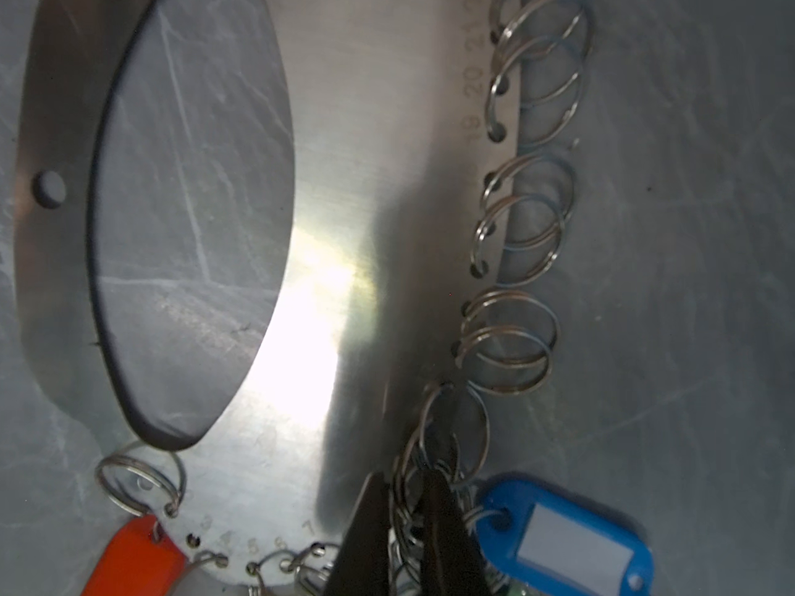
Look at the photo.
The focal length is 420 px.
For the arm to point straight at the blue tag near (565,544), its up/down shift in the gripper's own frame is 29 millimetres down.
The fingertips would come level with the blue tag near (565,544) after a forward move of 6 millimetres.
Aligning the claw with the orange tag near (121,577) in the gripper frame takes 72 millimetres left and 30 millimetres down.
In the photo, the blue tag near (565,544) is found to the right of the gripper.
